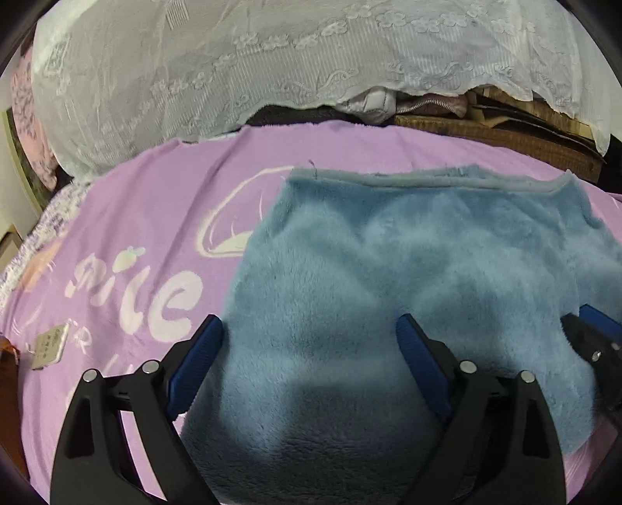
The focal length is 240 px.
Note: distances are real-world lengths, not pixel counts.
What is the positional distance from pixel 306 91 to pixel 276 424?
1.609 feet

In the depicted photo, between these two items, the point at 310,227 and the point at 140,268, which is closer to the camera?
the point at 310,227

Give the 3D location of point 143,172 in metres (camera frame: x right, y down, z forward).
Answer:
(-0.288, -0.145, 0.326)

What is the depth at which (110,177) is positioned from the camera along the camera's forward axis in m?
0.389

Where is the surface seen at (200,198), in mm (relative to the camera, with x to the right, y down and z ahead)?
(-120, -64, 243)

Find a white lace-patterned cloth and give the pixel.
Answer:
(232, 58)

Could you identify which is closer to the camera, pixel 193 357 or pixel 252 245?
pixel 193 357

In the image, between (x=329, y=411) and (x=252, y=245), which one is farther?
(x=252, y=245)

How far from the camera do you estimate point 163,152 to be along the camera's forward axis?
36.8cm

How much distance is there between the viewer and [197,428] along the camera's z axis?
3.12 inches

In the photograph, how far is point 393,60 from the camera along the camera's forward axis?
0.299 m

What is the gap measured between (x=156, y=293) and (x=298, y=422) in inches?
6.16

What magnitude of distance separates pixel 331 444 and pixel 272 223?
12.9 centimetres

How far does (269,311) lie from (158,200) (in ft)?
0.792

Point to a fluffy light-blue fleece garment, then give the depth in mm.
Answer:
[389, 252], 137 mm

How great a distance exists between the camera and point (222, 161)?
0.941ft

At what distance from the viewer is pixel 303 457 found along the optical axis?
68 millimetres

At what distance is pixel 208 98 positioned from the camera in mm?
397

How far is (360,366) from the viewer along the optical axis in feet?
0.314

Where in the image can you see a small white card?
[49,345]
